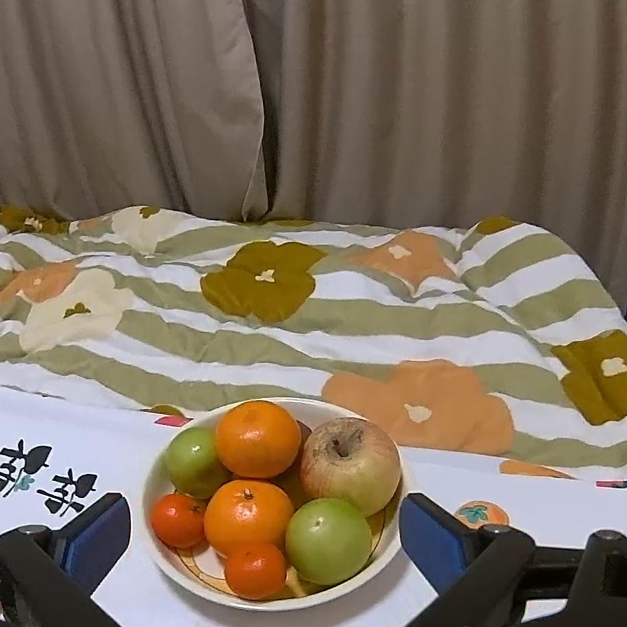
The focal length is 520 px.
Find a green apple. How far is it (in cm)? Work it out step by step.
Position in the image: (327, 532)
Edges: (285, 542), (371, 542)
Size in the image = 371 - 285 = 86 px
Actual size: about 5.2 cm
Distance = focal length * actual size / size in the image = 520 * 5.2 / 86 = 31.4 cm
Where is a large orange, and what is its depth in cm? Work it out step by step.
Position in the image: (258, 439)
Edges: (215, 439), (301, 439)
Size in the image = 301 - 215 = 86 px
Actual size: about 5.8 cm
Distance = focal length * actual size / size in the image = 520 * 5.8 / 86 = 35.1 cm
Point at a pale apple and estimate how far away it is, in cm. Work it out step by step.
Position in the image: (350, 461)
Edges: (303, 446), (399, 481)
Size in the image = sqrt((399 - 303)^2 + (481 - 446)^2) = 102 px
Actual size: about 7.0 cm
Distance = focal length * actual size / size in the image = 520 * 7.0 / 102 = 35.7 cm
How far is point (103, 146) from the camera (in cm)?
136.9
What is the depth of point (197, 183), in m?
1.295
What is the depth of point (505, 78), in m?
0.993
